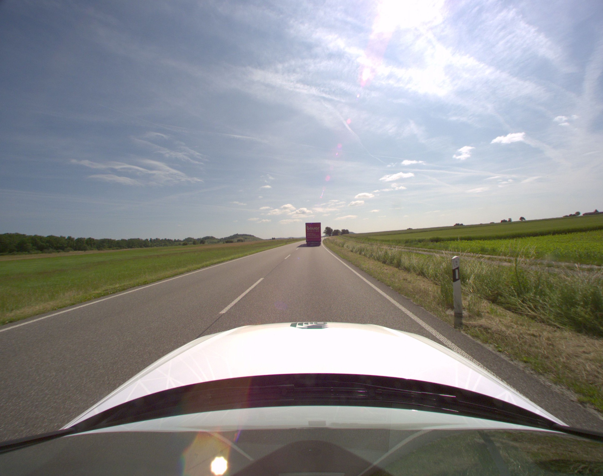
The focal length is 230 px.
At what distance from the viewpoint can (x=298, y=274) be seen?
9.40 metres

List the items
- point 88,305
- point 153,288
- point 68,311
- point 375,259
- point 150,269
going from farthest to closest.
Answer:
point 150,269
point 375,259
point 153,288
point 88,305
point 68,311

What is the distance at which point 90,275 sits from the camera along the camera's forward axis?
20.0 meters

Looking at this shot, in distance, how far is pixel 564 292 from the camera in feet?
13.1

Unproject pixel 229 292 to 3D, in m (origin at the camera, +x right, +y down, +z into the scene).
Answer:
(-2.19, 1.57, 6.45)

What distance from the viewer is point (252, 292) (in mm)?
6328

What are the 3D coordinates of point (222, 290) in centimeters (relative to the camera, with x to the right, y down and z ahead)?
(-247, 157, 665)

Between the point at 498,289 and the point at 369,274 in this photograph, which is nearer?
the point at 498,289

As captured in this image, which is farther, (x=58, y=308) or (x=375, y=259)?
(x=375, y=259)

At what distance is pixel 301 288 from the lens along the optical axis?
677 centimetres

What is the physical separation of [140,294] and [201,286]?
1.64 m

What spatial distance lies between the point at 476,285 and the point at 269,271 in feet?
25.0

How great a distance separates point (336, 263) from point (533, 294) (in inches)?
344

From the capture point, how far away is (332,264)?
12.4 m

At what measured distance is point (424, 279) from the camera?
309 inches

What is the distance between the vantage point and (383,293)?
6.00m

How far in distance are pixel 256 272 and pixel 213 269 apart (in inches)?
118

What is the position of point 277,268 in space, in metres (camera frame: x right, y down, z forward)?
(-1.43, 1.57, 11.38)

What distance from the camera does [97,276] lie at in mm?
19493

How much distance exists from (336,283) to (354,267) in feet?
12.8

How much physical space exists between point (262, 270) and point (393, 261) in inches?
268

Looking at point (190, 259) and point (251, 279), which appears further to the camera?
point (190, 259)

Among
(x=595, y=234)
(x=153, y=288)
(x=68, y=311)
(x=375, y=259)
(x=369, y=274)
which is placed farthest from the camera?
(x=595, y=234)
